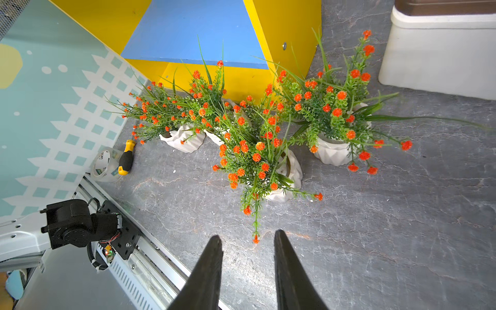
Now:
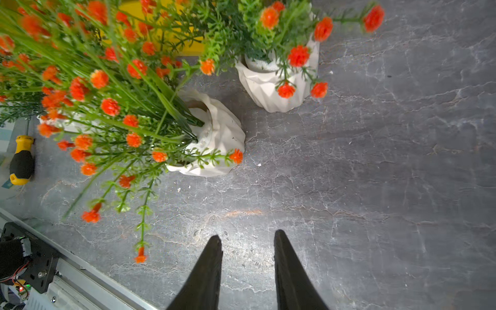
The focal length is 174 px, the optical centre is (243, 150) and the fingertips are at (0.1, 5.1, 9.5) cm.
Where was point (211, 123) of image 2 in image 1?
[287, 166]
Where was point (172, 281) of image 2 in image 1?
[229, 275]
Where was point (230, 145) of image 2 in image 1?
[296, 183]
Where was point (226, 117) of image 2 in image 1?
[297, 163]
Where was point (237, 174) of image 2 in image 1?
[292, 204]
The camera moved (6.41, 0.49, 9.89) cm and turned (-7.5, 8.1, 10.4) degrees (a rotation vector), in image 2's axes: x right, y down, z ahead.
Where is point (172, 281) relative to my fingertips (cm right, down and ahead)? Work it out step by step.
Same point in image 1: (229, 275)
Lens distortion: small
Without the rotation = (229, 275) rotated by (7.5, -8.1, -10.4) degrees = (226, 247)
Disparity in x = 226 - 172 = 54 px
Pixels from centre = 226 - 243 = -17 px
Depth = (focal length * move right - pixels from centre * move ahead) / disparity = (174 * 6.41 - (-17) * 9.89) / 54 = (1115.34 - (-168.13)) / 54 = 1283.47 / 54 = 23.8 cm
Right of the camera ≈ -9.9 cm
Down from the camera ≈ 16.8 cm
From the fingertips = (right, down, depth) - fingertips = (-9.9, 16.8, 23.8) - (0.1, 5.1, 9.5) = (-10.0, 11.7, 14.3) cm
If I closed now, would that point be between the fingertips? no
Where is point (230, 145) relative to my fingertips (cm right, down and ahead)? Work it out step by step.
Same point in image 1: (296, 183)
Lens distortion: small
Without the rotation = (296, 183) rotated by (7.5, -8.1, -10.4) degrees = (272, 152)
Disparity in x = 272 - 230 = 42 px
Pixels from centre = 272 - 243 = 29 px
Depth = (focal length * move right - pixels from centre * move ahead) / disparity = (174 * 6.41 - 29 * 9.89) / 42 = (1115.34 - 286.81) / 42 = 828.53 / 42 = 19.7 cm
Right of the camera = (x - centre x) * depth / focal length = (230 - 243) * 19.7 / 174 = -1.5 cm
Down from the camera = (y - centre y) * depth / focal length = (145 - 150) * 19.7 / 174 = -0.6 cm
From the fingertips = (right, down, depth) - fingertips = (-1.5, -0.6, 19.7) - (0.1, 5.1, 9.5) = (-1.6, -5.7, 10.2) cm
If I closed now, would that point be between the fingertips? no
